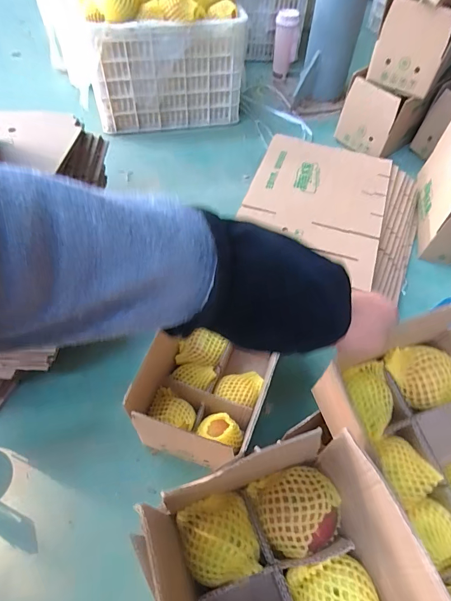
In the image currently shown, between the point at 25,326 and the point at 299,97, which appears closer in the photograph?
the point at 25,326

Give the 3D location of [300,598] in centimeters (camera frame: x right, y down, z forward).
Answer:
(8.0, 31.9, 33.6)

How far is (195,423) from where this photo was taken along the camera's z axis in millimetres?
630

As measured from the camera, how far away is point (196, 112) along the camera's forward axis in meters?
1.40

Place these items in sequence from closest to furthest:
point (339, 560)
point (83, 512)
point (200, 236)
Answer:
point (200, 236), point (339, 560), point (83, 512)

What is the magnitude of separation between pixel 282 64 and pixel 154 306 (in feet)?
5.87

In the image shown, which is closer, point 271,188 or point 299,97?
point 271,188

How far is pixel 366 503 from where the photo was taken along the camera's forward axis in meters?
0.33

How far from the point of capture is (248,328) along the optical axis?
11.54 inches

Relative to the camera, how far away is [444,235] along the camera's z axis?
3.206ft

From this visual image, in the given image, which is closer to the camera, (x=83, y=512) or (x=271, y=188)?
(x=83, y=512)

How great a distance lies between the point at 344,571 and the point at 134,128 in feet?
4.71

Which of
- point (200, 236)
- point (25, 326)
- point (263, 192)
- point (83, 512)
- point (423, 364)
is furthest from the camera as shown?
point (263, 192)

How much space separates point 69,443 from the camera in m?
0.67

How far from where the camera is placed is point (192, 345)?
2.380 feet

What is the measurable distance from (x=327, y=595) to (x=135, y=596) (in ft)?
1.14

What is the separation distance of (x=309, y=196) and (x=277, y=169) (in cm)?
13.7

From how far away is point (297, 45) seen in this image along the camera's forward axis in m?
1.67

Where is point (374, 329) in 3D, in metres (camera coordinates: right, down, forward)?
(0.152, 0.034, 0.367)

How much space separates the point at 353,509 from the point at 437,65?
4.139 ft

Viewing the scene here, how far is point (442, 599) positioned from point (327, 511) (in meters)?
0.13

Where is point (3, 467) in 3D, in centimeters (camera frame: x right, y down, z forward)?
(-41.9, 31.9, 64.3)

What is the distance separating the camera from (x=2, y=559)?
548 mm
